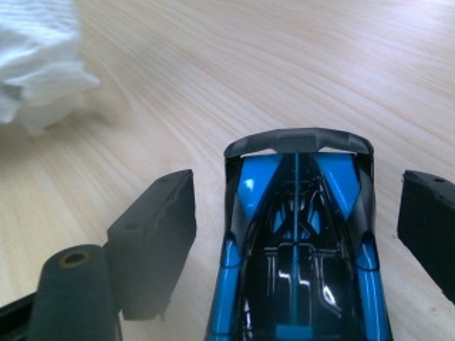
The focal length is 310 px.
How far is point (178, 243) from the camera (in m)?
0.073
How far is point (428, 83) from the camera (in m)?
0.206
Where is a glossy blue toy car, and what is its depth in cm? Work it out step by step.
Pixel: (300, 287)
Edges: (225, 234), (373, 234)
Span in pixels = 373 - 225 = 148 px
Physical span ≈ 5.5 cm
Distance = focal length × physical span / span in pixels = 310 × 5.5 / 148 = 11.5 cm
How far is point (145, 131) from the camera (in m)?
0.211
